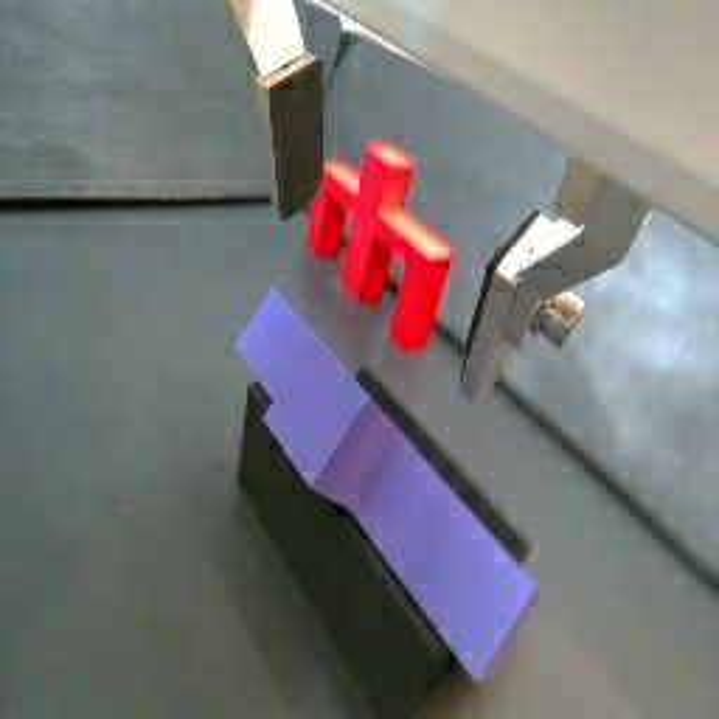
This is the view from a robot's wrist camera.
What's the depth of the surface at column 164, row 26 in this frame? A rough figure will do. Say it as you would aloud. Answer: forty-four centimetres
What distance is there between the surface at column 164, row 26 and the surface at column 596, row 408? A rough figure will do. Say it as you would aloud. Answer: forty-eight centimetres
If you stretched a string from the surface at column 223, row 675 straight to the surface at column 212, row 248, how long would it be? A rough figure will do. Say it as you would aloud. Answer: thirty centimetres
